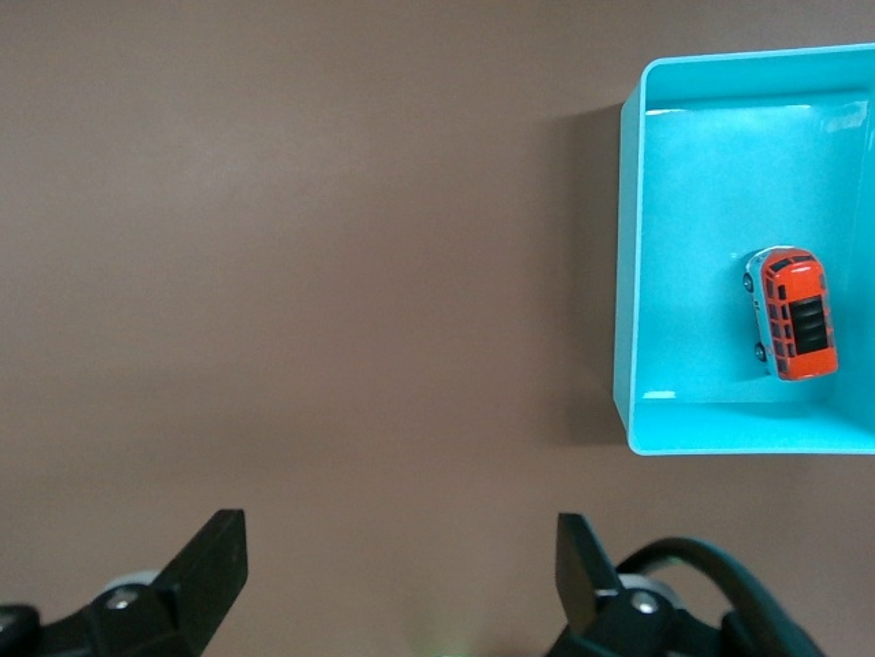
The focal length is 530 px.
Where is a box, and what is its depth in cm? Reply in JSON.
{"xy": [626, 273], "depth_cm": 47.5}
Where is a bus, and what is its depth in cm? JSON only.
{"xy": [793, 312], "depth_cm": 46.9}
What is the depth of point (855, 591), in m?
0.578
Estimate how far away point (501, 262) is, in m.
0.536
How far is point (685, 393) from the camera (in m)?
0.546
